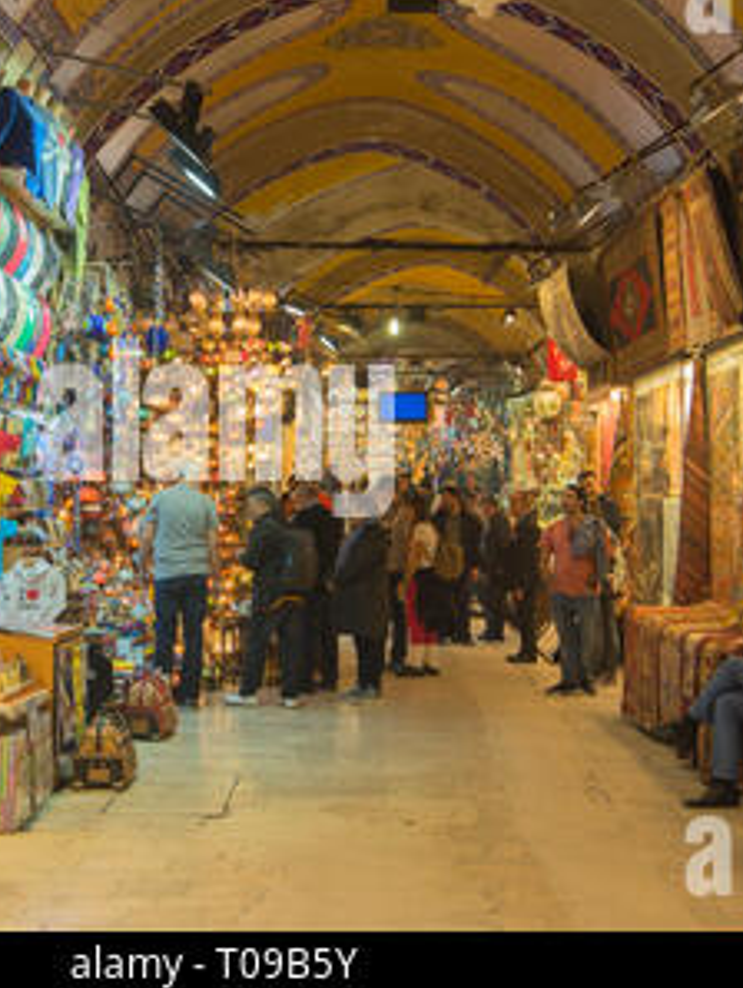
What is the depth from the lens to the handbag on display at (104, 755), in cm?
607.0
